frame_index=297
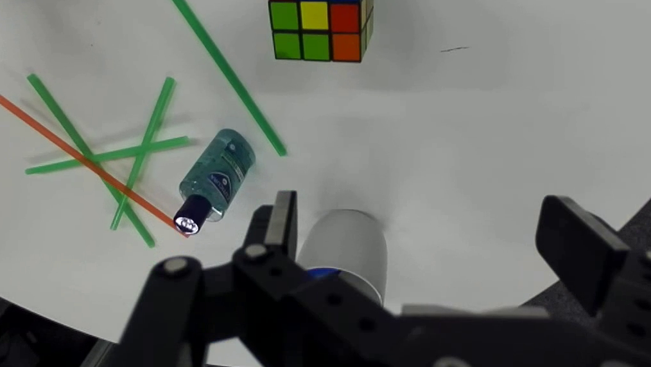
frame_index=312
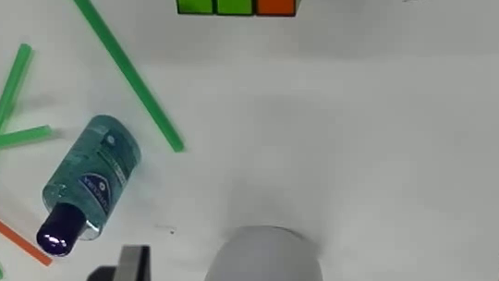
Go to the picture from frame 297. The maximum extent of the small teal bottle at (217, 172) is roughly 115 mm.
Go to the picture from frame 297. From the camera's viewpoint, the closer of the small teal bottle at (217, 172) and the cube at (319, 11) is the cube.
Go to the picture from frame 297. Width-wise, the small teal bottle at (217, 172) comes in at 48 mm.
